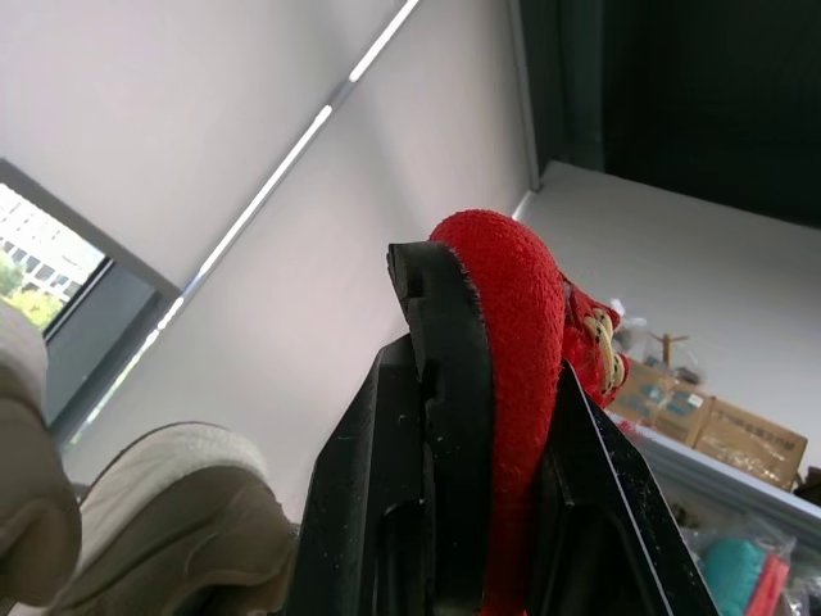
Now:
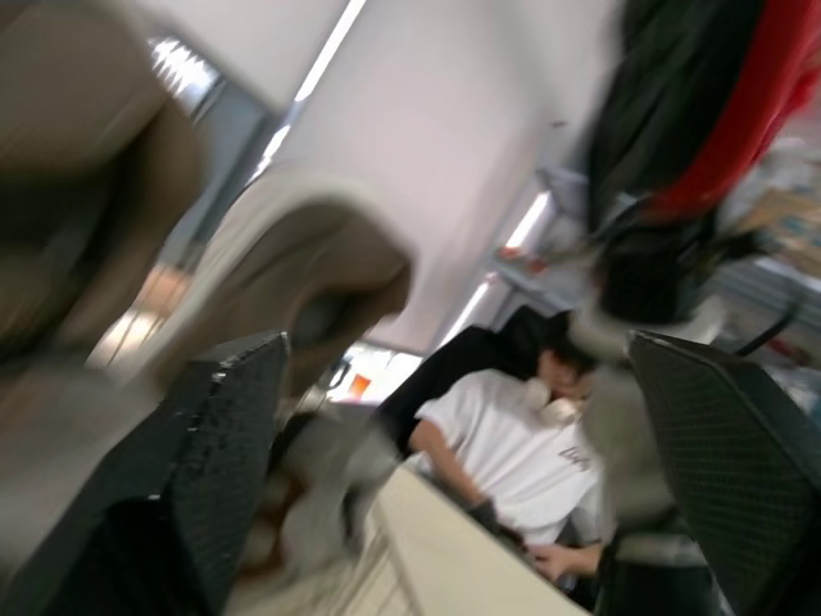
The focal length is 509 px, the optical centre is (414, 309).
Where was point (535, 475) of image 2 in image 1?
out of view
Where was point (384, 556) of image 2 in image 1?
out of view
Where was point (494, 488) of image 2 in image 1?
out of view
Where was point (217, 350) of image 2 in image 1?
on the gripper
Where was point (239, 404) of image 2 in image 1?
on the gripper
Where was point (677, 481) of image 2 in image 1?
on the gripper
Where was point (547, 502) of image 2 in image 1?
out of view
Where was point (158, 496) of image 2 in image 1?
on the gripper
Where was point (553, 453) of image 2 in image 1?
out of view
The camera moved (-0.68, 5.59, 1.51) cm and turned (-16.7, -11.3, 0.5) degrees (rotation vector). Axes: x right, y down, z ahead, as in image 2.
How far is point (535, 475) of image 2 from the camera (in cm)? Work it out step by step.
In image 1: out of view, so can't triangulate
Depth ≈ 118.5 cm
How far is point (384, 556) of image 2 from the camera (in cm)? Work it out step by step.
In image 1: out of view, so can't triangulate
Depth ≈ 49.1 cm
